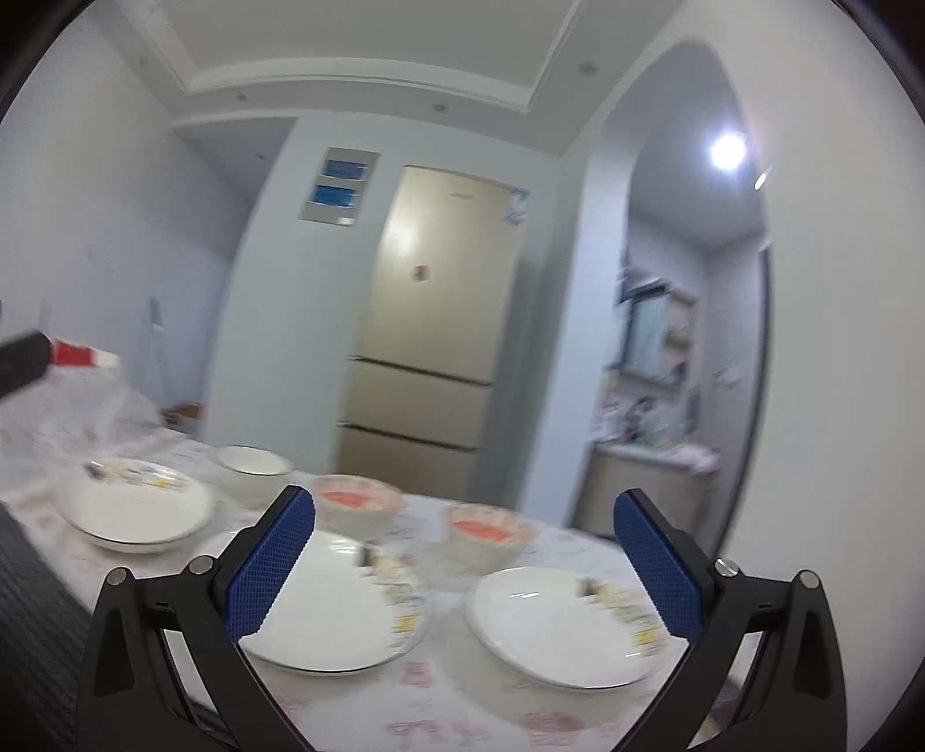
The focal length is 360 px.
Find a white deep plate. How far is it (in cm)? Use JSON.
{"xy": [531, 615], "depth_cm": 30.5}
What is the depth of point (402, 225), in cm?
123.8
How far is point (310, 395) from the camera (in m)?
1.692
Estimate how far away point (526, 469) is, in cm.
144.6
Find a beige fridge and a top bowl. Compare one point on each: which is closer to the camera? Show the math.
Beige fridge: at (432, 332), depth ≈ 126.5 cm
Top bowl: at (252, 476), depth ≈ 38.1 cm
Depths: 38.1 < 126.5
Closer to the camera: top bowl
